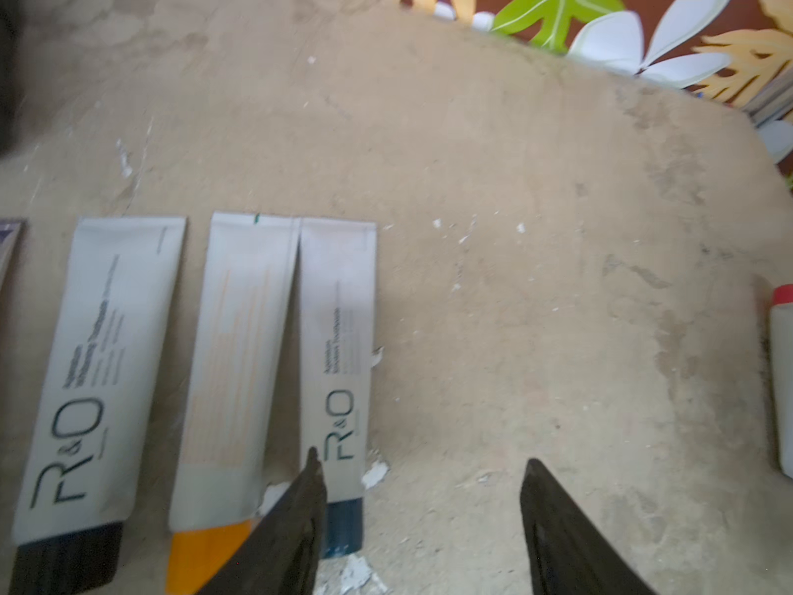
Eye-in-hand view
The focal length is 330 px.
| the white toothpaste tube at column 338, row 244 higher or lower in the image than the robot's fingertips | Higher. |
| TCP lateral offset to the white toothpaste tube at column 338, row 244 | Left 2.3 inches. |
